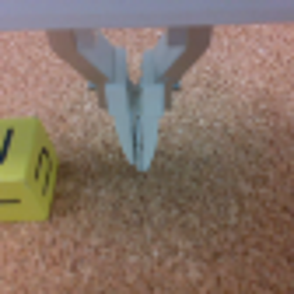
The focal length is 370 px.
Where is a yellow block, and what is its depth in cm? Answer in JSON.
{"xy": [19, 169], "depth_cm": 15.0}
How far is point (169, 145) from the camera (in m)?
0.197
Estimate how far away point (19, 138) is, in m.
0.161
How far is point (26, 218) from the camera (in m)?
0.172
